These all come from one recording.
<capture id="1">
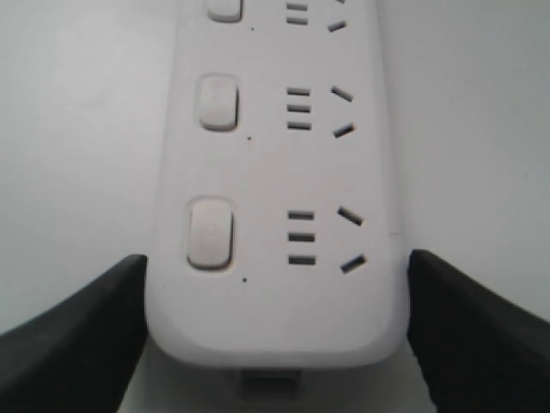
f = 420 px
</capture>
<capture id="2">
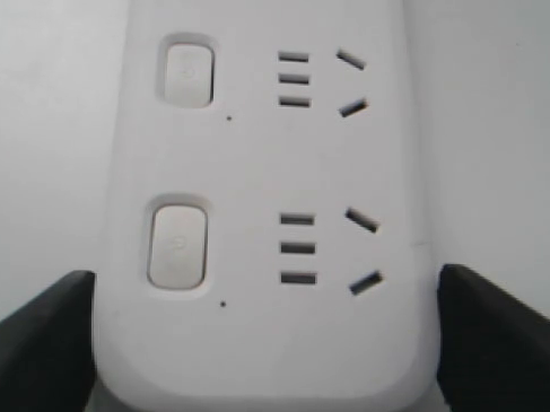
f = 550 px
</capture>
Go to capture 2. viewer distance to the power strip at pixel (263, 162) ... 12 cm
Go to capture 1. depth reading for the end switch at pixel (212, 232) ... 11 cm
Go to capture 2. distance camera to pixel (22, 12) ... 16 cm
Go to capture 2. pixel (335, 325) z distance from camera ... 11 cm
